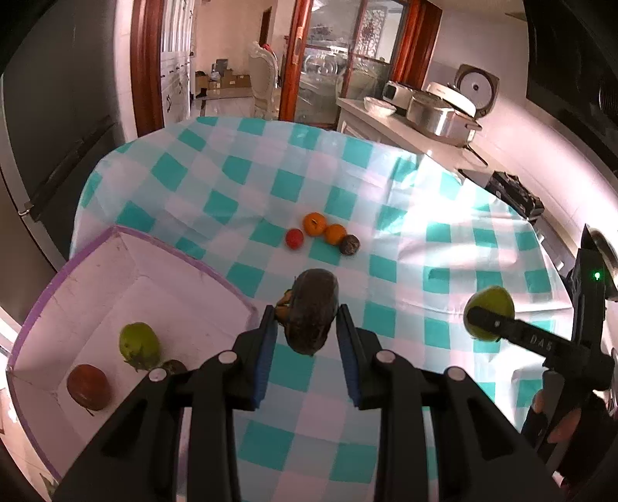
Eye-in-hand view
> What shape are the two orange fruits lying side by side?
Round
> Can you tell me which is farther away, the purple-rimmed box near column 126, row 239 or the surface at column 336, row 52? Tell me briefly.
Farther: the surface at column 336, row 52
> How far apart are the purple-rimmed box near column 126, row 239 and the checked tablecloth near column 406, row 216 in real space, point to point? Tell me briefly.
Estimated: 49.9 cm.
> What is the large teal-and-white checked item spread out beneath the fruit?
It is a tablecloth.
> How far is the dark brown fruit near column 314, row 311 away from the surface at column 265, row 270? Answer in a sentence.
It comes to 29.0 cm.
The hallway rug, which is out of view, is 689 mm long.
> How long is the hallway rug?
689 mm
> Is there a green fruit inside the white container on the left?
Yes, there is.
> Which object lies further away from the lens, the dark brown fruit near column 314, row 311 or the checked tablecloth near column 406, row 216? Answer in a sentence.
The checked tablecloth, it's more distant.
